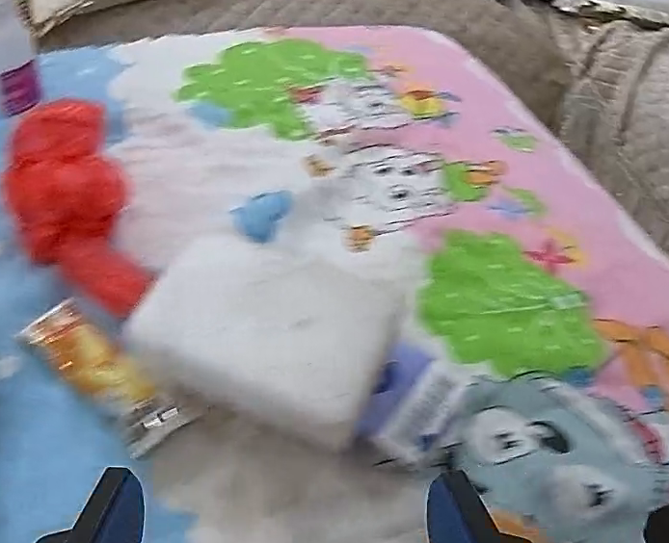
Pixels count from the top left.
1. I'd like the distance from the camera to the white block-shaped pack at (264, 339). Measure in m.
0.196 meters
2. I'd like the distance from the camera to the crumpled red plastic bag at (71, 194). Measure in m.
0.247 meters
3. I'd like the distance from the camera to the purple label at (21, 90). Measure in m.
0.371 meters
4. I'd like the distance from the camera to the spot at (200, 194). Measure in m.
0.314 meters
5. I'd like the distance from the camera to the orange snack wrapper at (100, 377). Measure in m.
0.213 meters
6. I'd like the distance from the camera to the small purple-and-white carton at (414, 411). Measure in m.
0.212 meters
